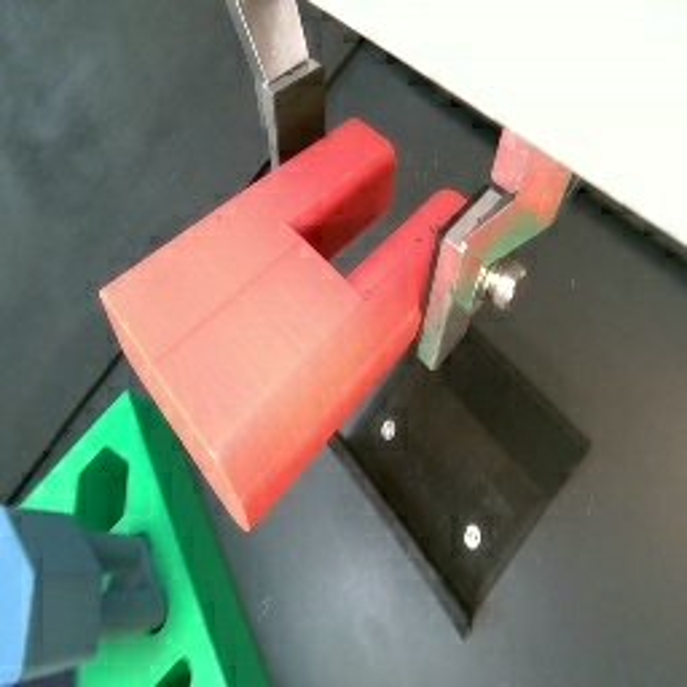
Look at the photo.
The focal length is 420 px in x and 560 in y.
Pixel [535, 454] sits 26.0 cm from the camera.
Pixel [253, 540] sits 32.0 cm from the camera.
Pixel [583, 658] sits 24.1 cm from the camera.
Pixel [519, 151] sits 10.2 cm from the camera.
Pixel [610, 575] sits 24.7 cm from the camera.
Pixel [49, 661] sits 19.0 cm from the camera.
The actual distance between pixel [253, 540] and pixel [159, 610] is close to 7.4 cm.
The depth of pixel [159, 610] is 26.8 cm.
